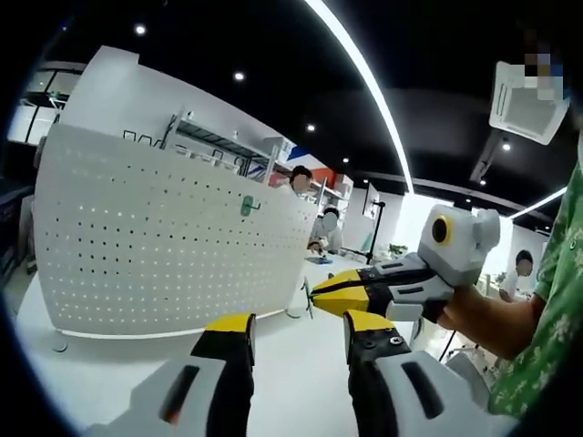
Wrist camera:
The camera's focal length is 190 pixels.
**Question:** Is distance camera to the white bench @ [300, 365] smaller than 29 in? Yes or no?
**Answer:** Yes

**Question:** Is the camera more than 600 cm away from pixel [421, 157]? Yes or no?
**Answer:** No

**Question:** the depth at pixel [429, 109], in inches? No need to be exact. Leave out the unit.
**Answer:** 73

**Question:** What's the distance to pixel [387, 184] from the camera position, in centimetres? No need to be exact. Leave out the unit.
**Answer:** 532

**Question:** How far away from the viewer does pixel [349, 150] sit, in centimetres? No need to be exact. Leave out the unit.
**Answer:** 420

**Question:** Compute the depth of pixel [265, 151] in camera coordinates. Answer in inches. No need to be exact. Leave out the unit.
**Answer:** 120

